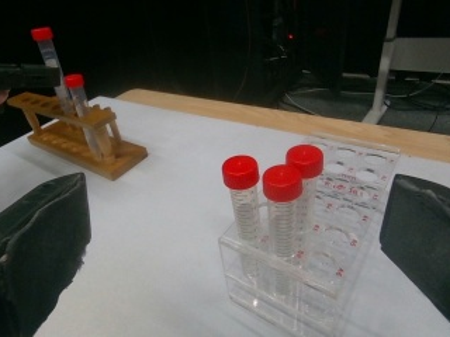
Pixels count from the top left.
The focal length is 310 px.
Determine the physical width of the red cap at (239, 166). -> Something like 0.8 inches.
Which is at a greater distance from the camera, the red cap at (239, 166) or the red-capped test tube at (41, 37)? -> I think the red-capped test tube.
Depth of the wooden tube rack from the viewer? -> Roughly 20.0 inches.
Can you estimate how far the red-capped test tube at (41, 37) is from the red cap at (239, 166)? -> Around 12.8 inches, point to point.
